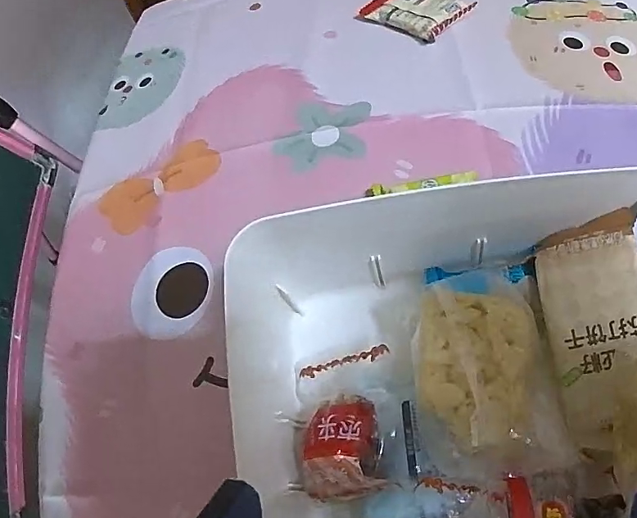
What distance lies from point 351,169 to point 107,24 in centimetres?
139.0

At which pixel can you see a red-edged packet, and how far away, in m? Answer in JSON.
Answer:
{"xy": [415, 10], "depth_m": 0.406}

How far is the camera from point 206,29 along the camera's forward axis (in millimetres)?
481

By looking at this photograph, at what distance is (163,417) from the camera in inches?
11.85

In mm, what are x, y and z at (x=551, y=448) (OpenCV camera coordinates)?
(110, 90, 210)

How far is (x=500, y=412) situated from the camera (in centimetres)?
20.2

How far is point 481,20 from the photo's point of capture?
15.91 inches

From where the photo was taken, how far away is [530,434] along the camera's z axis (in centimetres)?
20.6

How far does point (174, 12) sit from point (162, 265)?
0.337 m

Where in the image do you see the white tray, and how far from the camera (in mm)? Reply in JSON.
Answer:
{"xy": [247, 321], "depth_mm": 238}

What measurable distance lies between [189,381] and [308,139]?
0.624ft

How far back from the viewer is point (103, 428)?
1.013ft

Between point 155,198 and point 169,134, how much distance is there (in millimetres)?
67

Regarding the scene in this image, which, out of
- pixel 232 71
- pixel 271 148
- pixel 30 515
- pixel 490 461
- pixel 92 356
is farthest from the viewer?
pixel 30 515

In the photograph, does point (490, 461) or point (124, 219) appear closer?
point (490, 461)

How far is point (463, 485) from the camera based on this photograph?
0.690 feet

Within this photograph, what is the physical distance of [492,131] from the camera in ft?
1.123

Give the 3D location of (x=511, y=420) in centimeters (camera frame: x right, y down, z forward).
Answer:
(8.4, 7.0, 20.1)
